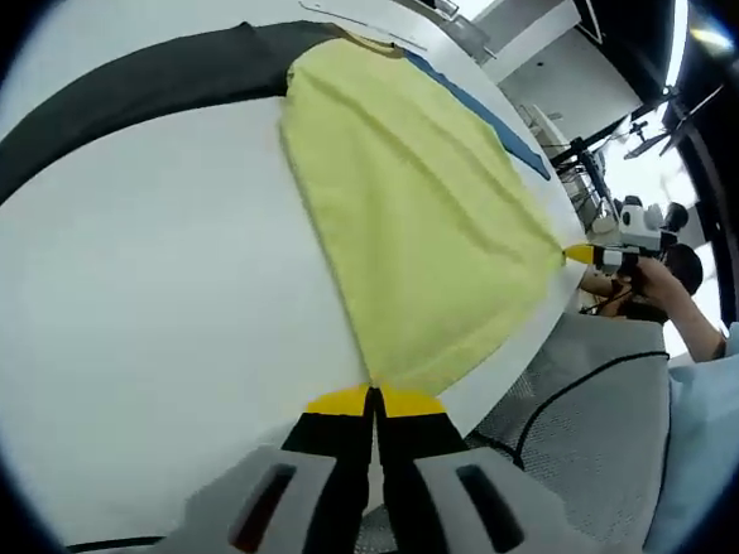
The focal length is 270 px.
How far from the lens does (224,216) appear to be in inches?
4.65

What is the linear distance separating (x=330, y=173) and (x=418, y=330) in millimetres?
111

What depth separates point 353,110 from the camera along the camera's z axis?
18.9 centimetres

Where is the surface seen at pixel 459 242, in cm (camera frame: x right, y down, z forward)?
(7.2, -2.7, 20.4)

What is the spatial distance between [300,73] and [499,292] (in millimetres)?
257

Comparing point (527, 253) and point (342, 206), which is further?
point (527, 253)

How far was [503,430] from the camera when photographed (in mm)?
178

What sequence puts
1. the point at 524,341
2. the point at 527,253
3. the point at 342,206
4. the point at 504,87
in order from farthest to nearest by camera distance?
1. the point at 504,87
2. the point at 527,253
3. the point at 524,341
4. the point at 342,206

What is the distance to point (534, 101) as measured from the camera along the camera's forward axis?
3246mm

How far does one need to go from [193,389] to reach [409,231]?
0.157 m

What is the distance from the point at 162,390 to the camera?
8.0 cm

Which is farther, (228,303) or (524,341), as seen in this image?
(524,341)

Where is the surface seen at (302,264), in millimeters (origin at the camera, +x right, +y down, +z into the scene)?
(-34, -6, 133)

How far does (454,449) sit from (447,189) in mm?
204

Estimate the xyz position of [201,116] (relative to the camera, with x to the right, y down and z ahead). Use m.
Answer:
(-0.109, -0.103, 0.123)

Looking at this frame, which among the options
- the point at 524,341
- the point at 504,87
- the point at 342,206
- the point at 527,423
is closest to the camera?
the point at 342,206

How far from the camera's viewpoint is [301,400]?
0.111 m

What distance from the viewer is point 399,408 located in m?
0.091

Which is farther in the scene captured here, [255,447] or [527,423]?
[527,423]

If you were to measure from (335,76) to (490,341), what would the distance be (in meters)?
0.268

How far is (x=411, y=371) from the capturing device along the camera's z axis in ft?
0.482

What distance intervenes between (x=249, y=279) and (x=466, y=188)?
21.2cm

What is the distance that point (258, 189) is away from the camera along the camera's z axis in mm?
132
